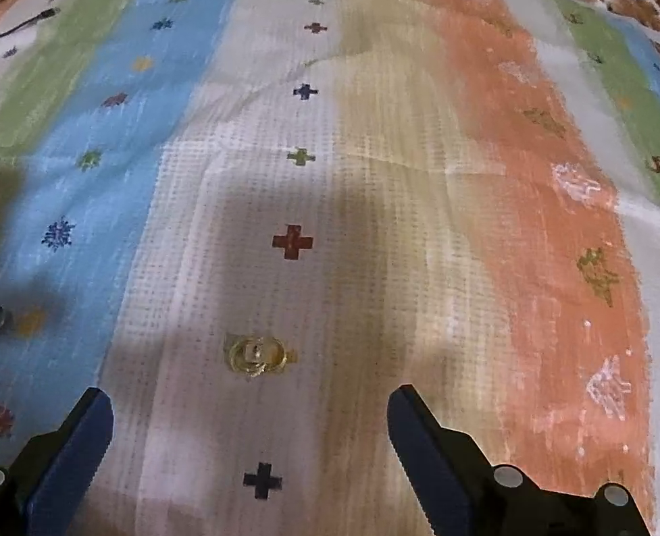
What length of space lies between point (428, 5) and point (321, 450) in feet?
1.317

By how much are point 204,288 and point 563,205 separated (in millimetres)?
224

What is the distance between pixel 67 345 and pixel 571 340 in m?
0.267

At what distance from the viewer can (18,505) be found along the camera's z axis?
52 millimetres

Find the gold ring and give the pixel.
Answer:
(256, 355)

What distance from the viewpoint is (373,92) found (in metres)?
0.265

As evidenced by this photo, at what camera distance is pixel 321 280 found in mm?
201

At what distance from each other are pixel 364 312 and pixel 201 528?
4.82 inches

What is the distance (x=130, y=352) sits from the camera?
0.585ft

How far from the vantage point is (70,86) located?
27.2cm

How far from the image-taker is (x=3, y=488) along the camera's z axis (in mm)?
53

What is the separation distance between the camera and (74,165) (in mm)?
230

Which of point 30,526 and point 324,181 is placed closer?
point 30,526

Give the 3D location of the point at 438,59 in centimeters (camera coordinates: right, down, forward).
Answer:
(9.3, -16.6, 29.8)

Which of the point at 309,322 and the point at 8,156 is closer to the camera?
the point at 309,322

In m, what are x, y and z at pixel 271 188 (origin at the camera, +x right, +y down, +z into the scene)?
(-0.031, -0.044, 0.224)

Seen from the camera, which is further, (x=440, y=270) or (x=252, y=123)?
(x=252, y=123)

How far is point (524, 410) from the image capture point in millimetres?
181
